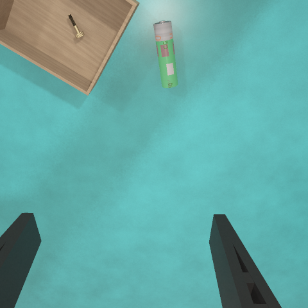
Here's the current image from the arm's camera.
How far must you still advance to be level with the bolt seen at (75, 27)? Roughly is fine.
23 centimetres
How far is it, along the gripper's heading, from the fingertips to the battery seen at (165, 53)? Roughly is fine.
22 centimetres
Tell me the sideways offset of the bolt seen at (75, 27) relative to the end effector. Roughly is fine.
left by 7 centimetres
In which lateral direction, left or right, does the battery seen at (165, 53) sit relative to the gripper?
right
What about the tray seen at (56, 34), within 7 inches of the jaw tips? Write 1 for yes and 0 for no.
0
